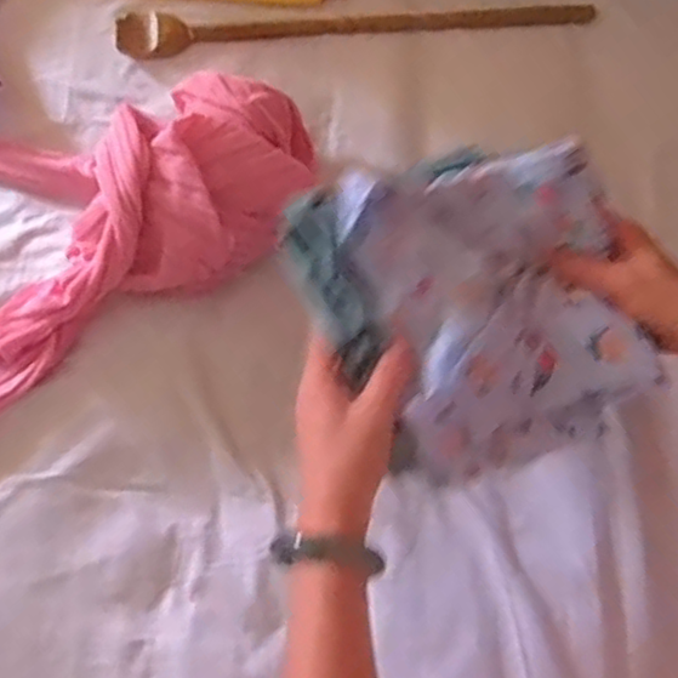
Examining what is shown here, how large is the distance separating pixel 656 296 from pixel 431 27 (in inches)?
14.30

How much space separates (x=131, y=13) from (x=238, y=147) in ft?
0.667

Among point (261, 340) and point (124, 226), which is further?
point (261, 340)

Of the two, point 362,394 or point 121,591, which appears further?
point 121,591

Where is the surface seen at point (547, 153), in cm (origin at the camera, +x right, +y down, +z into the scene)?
(14.4, -12.9, 53.2)

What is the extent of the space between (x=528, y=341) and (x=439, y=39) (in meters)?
0.354

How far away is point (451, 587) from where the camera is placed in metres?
0.604

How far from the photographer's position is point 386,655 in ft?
1.937

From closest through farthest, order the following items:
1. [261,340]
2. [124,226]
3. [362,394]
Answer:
[362,394], [124,226], [261,340]

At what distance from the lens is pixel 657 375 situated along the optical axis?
0.530 m

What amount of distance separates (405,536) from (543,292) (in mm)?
216

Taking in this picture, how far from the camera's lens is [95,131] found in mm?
706

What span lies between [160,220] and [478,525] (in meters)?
0.335

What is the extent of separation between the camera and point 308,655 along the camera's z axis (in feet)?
1.350

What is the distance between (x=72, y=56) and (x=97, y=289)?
263mm

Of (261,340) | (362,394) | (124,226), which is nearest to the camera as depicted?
(362,394)

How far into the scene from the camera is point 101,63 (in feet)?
2.351

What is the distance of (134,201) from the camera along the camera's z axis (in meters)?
0.594

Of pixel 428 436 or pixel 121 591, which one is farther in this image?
pixel 121 591

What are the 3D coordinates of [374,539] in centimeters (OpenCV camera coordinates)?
(2.7, 14.8, 61.1)

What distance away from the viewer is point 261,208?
2.056 ft

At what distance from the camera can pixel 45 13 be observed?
2.374 ft

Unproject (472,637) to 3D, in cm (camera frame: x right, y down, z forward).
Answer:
(9.7, 21.3, 59.1)
